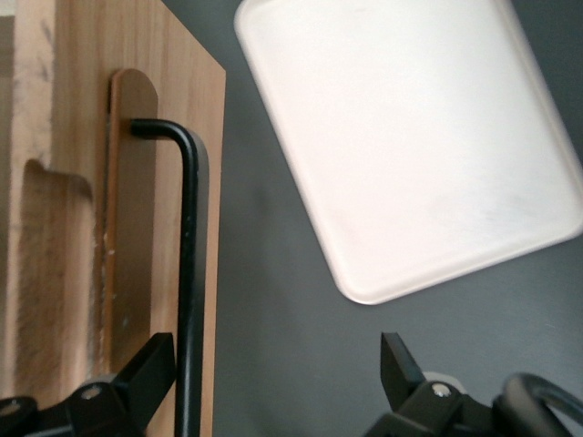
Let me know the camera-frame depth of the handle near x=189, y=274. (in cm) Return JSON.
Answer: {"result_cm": 14.1}
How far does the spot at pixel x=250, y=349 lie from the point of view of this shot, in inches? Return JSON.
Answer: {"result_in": 16.9}
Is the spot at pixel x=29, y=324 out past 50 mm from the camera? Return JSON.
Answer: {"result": true}
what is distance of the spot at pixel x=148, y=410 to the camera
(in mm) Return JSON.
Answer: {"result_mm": 118}
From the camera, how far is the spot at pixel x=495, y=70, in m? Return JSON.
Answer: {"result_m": 0.368}
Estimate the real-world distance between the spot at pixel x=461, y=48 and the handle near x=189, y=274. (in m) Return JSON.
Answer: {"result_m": 0.380}
